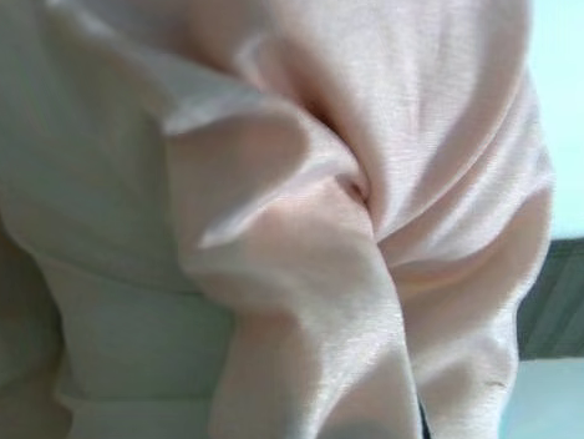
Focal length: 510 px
Question: distance from camera to the surface at (470, 424)? Reply in plain English.
Answer: 11.2 cm or so.

Question: what is distance of the surface at (470, 403) to the camera
Reply in plain English.
Answer: Close to 11.2 cm.

Question: Tell me the distance from the viewpoint to the surface at (478, 385). Reply in plain English.
Answer: It's roughly 11.4 cm from the lens.

